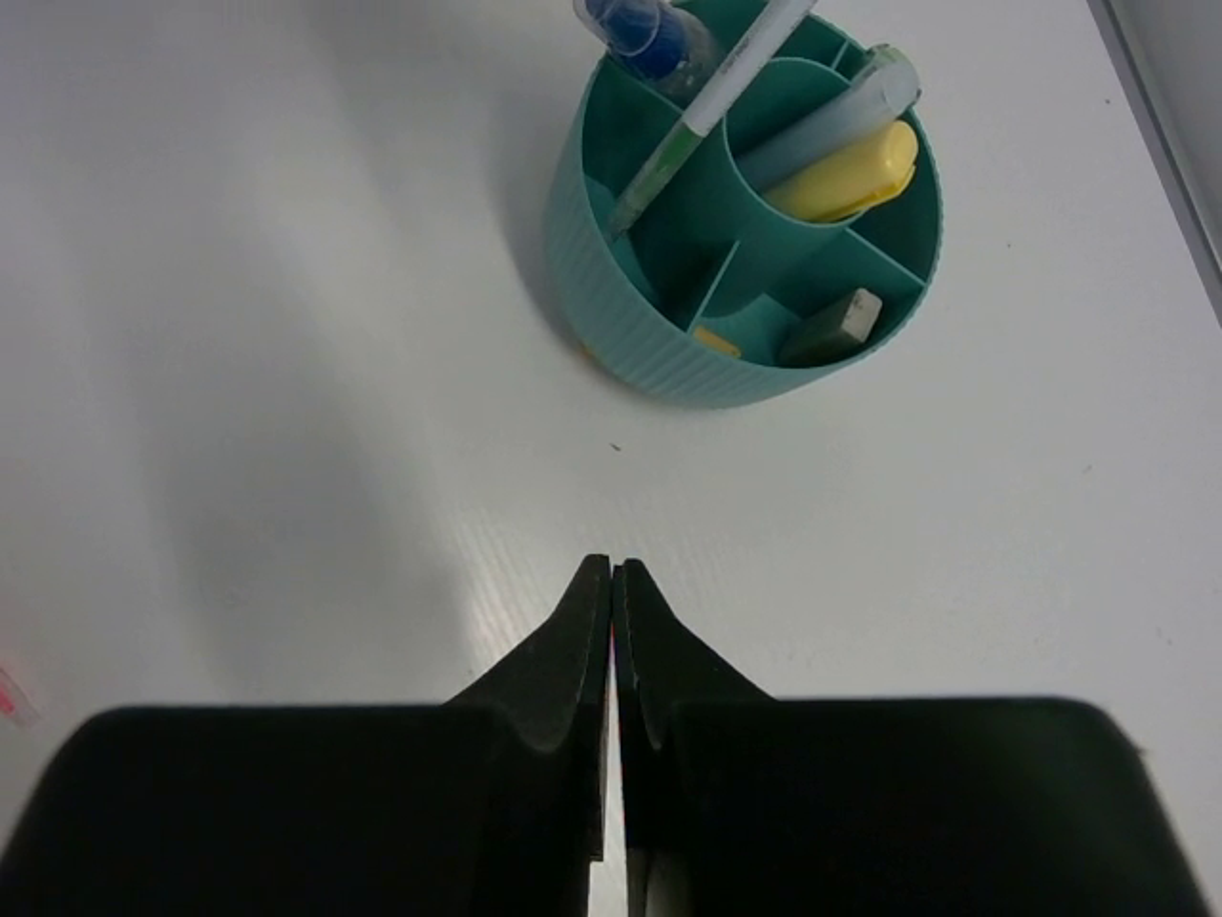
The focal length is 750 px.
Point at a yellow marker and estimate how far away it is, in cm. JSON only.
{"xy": [867, 172], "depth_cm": 24.0}
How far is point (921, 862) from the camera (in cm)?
3.0
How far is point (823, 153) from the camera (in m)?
0.259
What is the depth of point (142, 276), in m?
0.291
